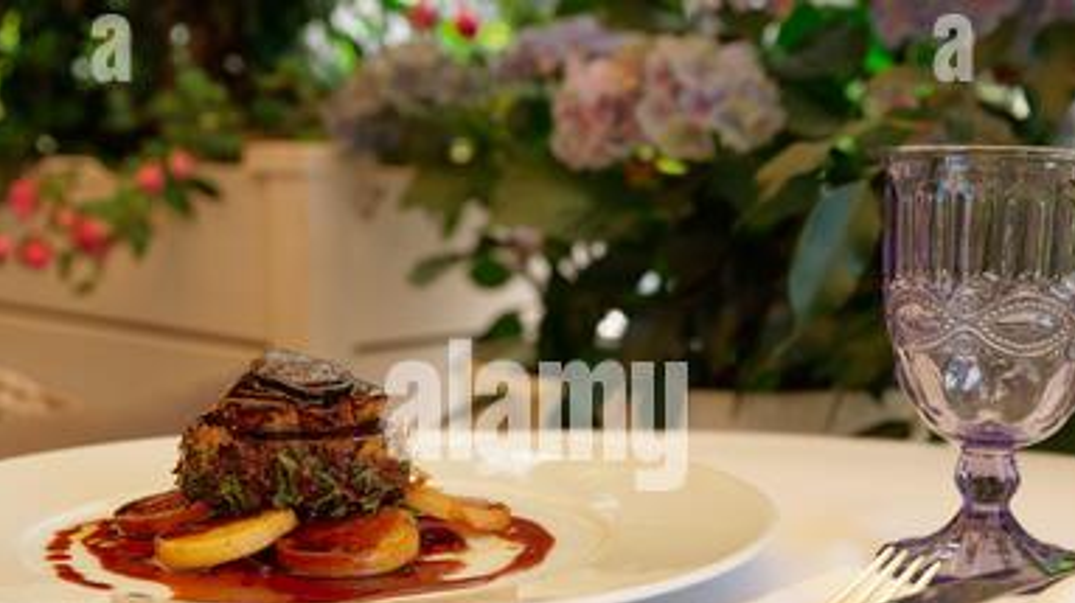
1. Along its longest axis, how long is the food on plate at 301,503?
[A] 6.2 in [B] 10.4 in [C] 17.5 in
[A] 6.2 in
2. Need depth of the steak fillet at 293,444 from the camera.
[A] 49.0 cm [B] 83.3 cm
[B] 83.3 cm
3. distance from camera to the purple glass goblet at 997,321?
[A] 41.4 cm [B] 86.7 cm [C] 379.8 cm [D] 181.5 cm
[B] 86.7 cm
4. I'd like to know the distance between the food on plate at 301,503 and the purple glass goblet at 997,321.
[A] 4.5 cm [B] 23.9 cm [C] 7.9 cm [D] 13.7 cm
[B] 23.9 cm
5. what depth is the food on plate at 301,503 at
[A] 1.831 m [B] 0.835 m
[B] 0.835 m
